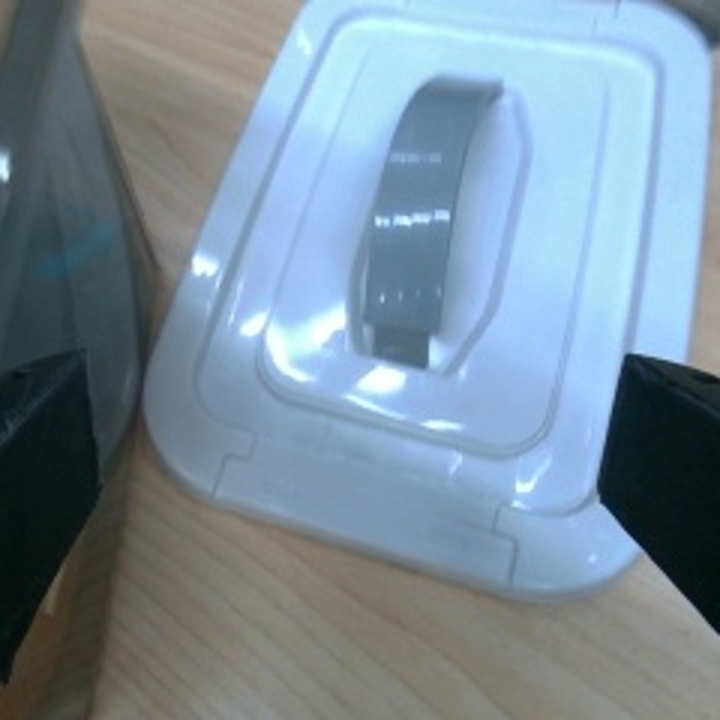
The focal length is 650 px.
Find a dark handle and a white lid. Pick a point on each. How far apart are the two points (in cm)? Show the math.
Dark handle: at (421, 226), depth ≈ 19.9 cm
White lid: at (430, 283), depth ≈ 20.1 cm
Offset in the image plane ≈ 1.7 cm
Depth offset = 20.1 − 19.9 = 0.2 cm
Total distance = √(offset in the image plane² + depth offset²) = √(1.7² + 0.2²) = 1.7 cm
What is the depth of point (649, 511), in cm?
9.0
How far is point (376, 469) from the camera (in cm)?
21.1
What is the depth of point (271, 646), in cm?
19.7
